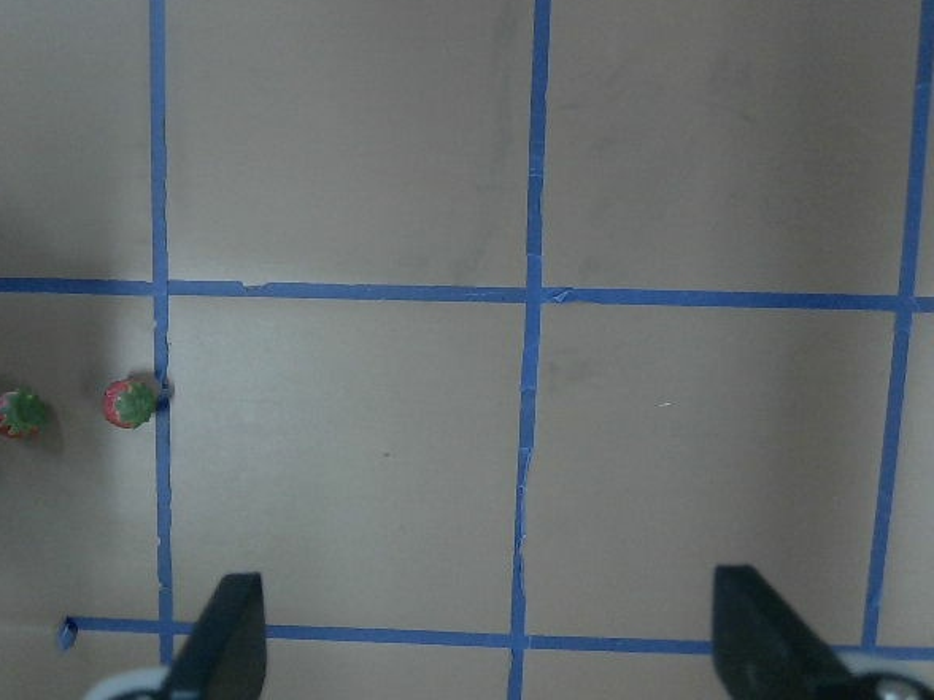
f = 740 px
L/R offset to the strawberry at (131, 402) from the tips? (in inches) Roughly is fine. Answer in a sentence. The TCP must translate sideways to align with the strawberry at (131, 402), by 8 in left.
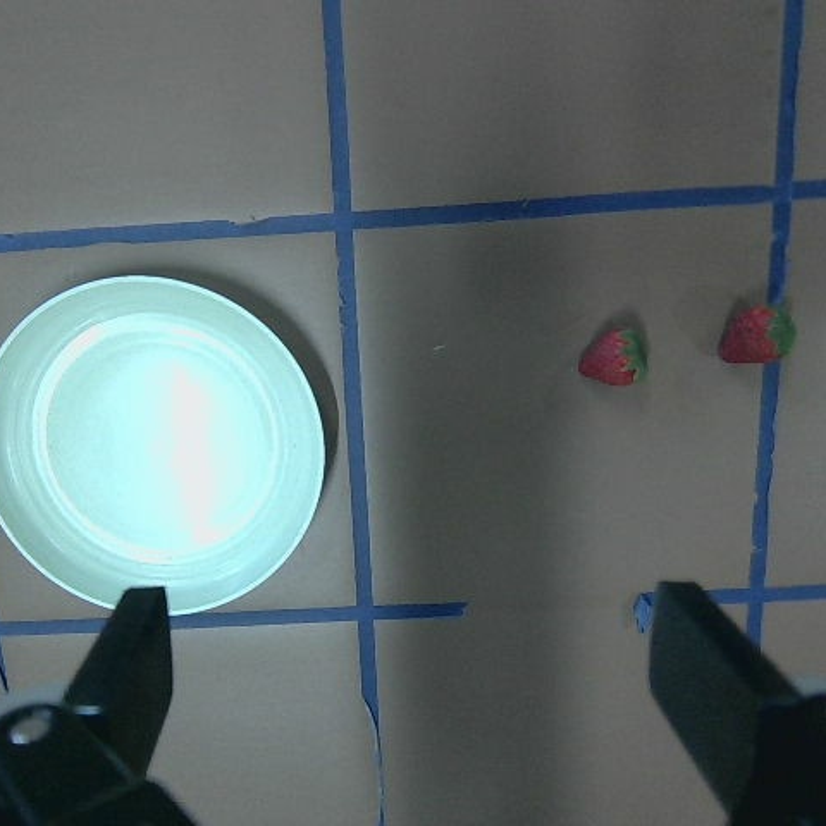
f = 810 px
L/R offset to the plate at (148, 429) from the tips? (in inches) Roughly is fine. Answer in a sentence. The TCP must translate sideways to align with the plate at (148, 429), by 5 in left.
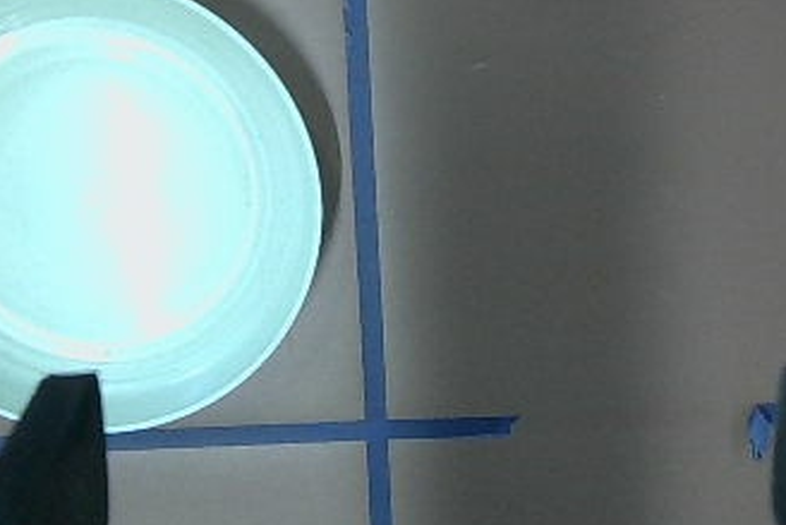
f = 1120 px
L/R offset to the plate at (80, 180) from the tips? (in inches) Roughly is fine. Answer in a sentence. The TCP must translate sideways to align with the plate at (80, 180), by 5 in left.
